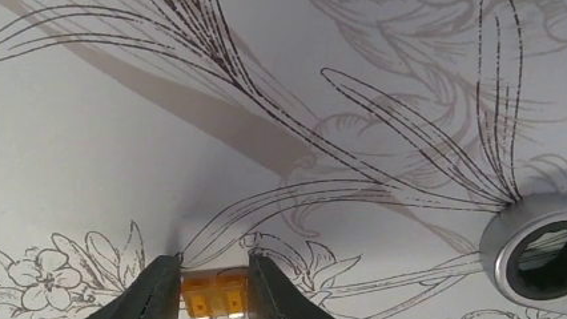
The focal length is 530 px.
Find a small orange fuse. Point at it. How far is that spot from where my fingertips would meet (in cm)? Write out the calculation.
Where the fingertips would meet: pixel (201, 267), depth ≈ 14.9 cm
Small orange fuse: pixel (212, 293), depth ≈ 15.0 cm
Ahead = object depth - fingertip depth = 15.0 - 14.9 = 0.1 cm
Right of the fingertips ≈ 0.3 cm
Down from the fingertips ≈ 0.8 cm
Straight-line distance = √(ahead² + right² + down²) = √(0.1² + 0.3² + 0.8²) = 0.9 cm
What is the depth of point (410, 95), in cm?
12.9
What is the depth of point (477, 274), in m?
0.155
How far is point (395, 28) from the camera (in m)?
0.122
